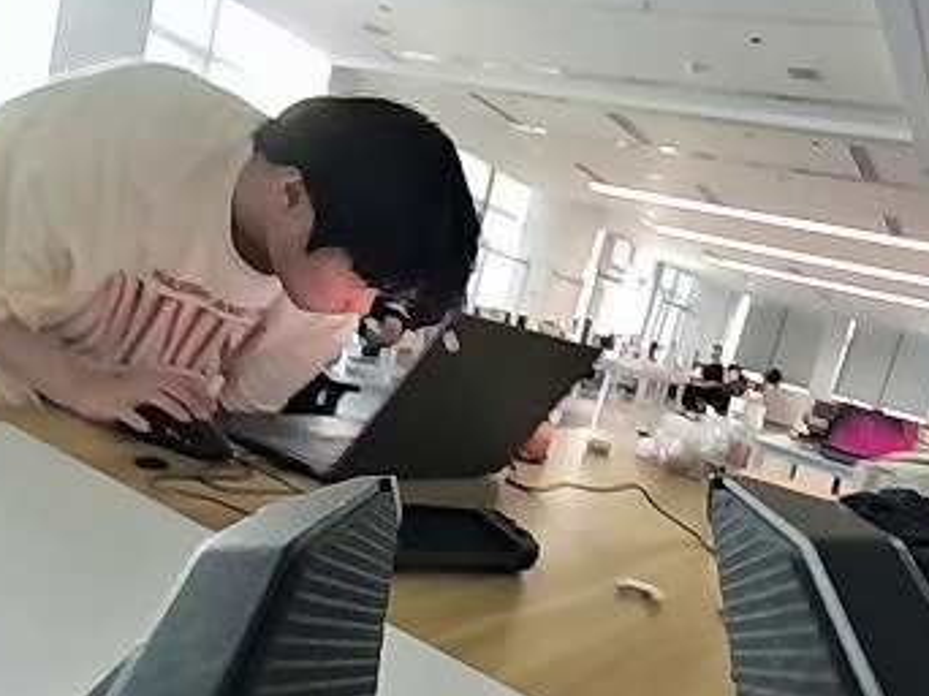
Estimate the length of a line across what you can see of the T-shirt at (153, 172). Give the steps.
True size: about 32.6 cm
Edge pixels: (92, 357), (187, 70)
Apparent size = sqrt((187 - 92)^2 + (357 - 70)^2) = 302 px
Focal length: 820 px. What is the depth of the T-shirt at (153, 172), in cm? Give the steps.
Distance from the camera = focal length * true size / apparent size = 820 * 32.6 / 302 = 88.5 cm
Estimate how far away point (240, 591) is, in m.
0.069
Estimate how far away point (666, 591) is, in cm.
79.9
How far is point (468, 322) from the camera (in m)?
0.795
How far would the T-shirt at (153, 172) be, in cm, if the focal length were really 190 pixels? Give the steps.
Distance from the camera = focal length * true size / apparent size = 190 * 32.6 / 302 = 20.5 cm
